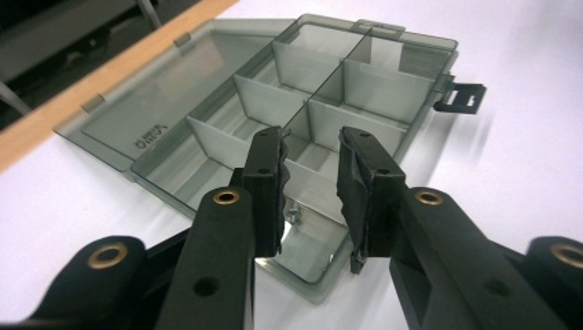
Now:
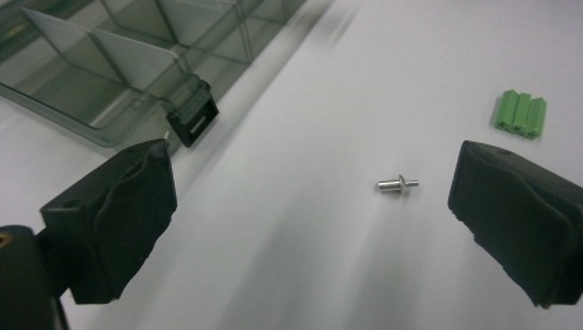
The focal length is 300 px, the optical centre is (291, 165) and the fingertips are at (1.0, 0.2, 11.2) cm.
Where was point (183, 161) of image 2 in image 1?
[347, 287]
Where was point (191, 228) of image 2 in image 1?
out of view
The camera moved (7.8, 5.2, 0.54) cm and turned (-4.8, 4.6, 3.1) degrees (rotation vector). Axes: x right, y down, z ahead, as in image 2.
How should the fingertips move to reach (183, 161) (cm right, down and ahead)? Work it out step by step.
In image 1: (347, 287)
Lens distortion: small
Corrected for the turn = (347, 287) rotated by (4.8, -4.6, -3.1) degrees = (327, 255)
Parallax in x = 327 - 183 = 144 px
Pixels from centre = 327 - 291 = 36 px
Depth = (focal length * move right - pixels from centre * move ahead) / parallax = (300 * 7.8 - 36 * 0.54) / 144 = (2340 - 19.44) / 144 = 2320.56 / 144 = 16.1 cm
Right of the camera = (x - centre x) * depth / focal length = (183 - 291) * 16.1 / 300 = -5.8 cm
Down from the camera = (y - centre y) * depth / focal length = (161 - 165) * 16.1 / 300 = -0.2 cm
From the fingertips = (right, down, depth) - fingertips = (-5.8, -0.2, 16.1) - (1.0, 0.2, 11.2) = (-6.8, -0.4, 4.9) cm
If I closed now, would that point be between the fingertips? no
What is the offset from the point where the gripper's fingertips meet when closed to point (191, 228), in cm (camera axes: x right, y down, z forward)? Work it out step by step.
In image 1: out of view, so can't triangulate
Depth by eye ≈ 13.7 cm
Right of the camera = (x - centre x) * depth / focal length = (191 - 291) * 13.7 / 300 = -4.6 cm
Down from the camera = (y - centre y) * depth / focal length = (228 - 165) * 13.7 / 300 = 2.9 cm
From the fingertips = (right, down, depth) - fingertips = (-4.6, 2.9, 13.7) - (1.0, 0.2, 11.2) = (-5.6, 2.7, 2.5) cm
If I closed now, would that point be between the fingertips? no
